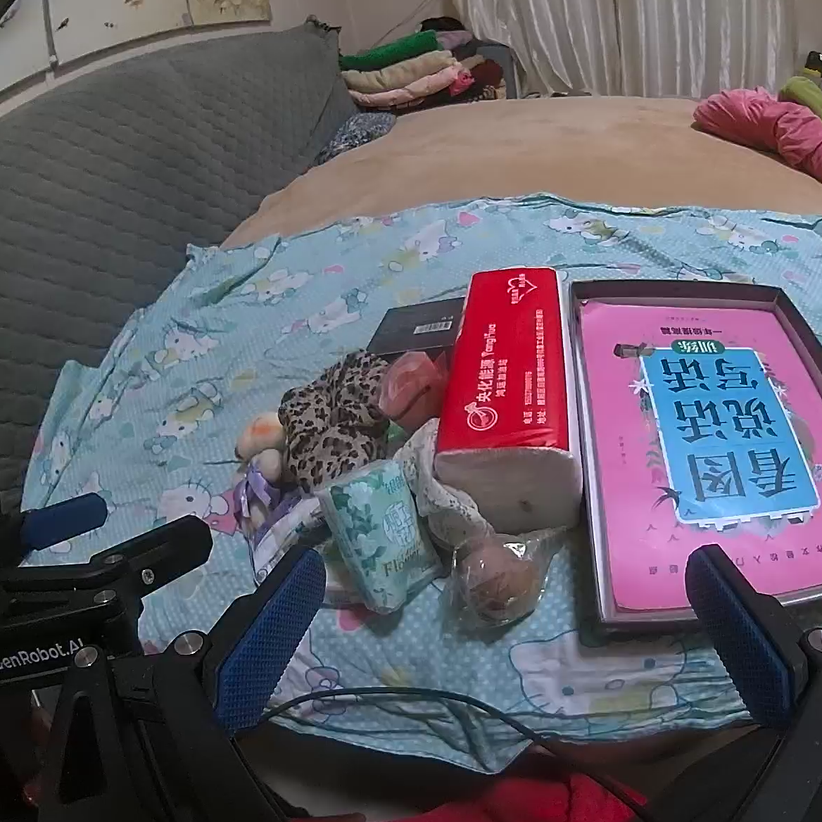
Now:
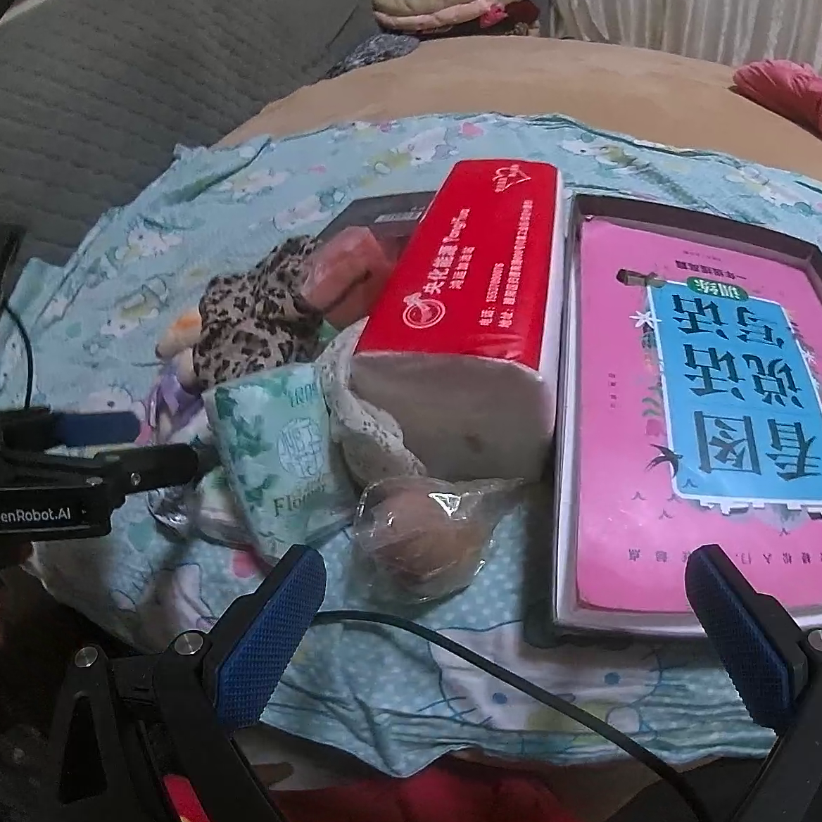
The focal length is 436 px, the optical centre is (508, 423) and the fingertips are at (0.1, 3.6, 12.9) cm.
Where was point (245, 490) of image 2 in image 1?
[361, 559]
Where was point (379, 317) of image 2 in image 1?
[448, 423]
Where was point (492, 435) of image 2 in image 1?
[539, 498]
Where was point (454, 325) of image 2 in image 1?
[506, 425]
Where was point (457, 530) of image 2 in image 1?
[525, 568]
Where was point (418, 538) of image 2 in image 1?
[500, 577]
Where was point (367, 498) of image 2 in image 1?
[457, 554]
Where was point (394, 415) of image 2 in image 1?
[469, 493]
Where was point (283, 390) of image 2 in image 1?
[381, 483]
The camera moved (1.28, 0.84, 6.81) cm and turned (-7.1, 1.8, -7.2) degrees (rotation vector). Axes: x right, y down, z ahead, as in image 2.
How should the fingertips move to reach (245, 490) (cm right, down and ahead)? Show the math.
In image 1: (361, 559)
Lens distortion: too large to triangulate
Depth ≈ 14.8 cm
Right of the camera ≈ -10.4 cm
Down from the camera ≈ 2.6 cm
Offset = (right, down, depth) - fingertips = (-10.4, 2.6, 14.8) - (0.1, 3.6, 12.9) = (-10.5, -1.0, 1.9) cm
Between the fingers? no
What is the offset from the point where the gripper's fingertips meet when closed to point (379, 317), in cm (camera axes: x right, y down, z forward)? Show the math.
In image 1: (448, 423)
Lens distortion: too large to triangulate
Depth ≈ 15.7 cm
Right of the camera ≈ -4.9 cm
Down from the camera ≈ -4.0 cm
Offset = (right, down, depth) - fingertips = (-4.9, -4.0, 15.7) - (0.1, 3.6, 12.9) = (-5.0, -7.6, 2.8) cm
Between the fingers? no
